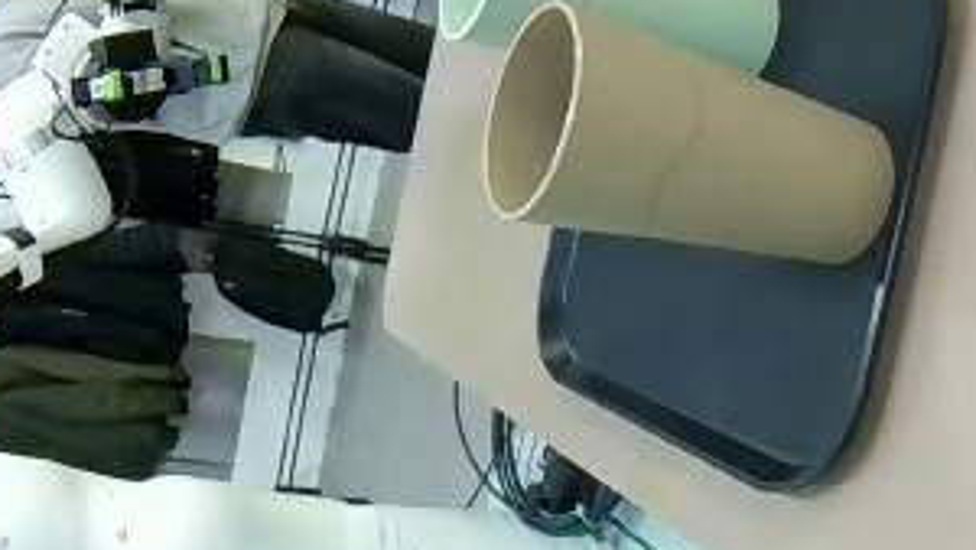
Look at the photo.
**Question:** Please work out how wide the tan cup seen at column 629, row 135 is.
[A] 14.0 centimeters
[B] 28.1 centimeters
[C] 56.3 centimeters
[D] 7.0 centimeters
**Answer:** [D] 7.0 centimeters

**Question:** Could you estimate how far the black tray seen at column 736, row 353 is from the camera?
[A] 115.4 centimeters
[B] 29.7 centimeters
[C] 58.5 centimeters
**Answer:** [C] 58.5 centimeters

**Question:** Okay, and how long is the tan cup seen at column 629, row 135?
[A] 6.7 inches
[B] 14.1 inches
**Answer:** [A] 6.7 inches

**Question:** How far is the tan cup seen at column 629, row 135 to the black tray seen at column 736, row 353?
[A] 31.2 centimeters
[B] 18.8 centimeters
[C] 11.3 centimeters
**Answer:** [B] 18.8 centimeters

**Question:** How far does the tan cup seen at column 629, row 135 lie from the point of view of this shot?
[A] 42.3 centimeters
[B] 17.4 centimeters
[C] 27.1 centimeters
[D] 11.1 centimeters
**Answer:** [A] 42.3 centimeters

